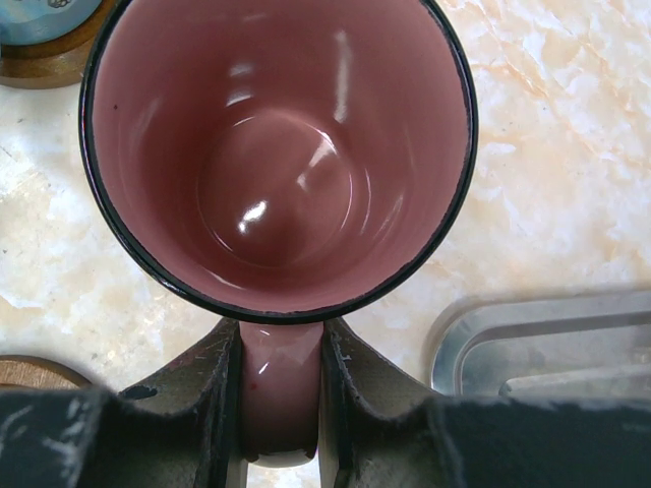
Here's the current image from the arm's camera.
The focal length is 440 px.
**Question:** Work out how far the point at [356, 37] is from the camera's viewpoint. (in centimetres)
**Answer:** 11.3 cm.

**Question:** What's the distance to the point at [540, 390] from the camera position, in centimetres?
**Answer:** 23.7 cm.

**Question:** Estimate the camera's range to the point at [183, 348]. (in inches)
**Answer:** 8.0 in.

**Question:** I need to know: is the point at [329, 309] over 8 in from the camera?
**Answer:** Nope.

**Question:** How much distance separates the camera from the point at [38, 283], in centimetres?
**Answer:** 19.3 cm.

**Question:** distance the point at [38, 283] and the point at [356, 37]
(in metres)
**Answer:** 0.176 m.

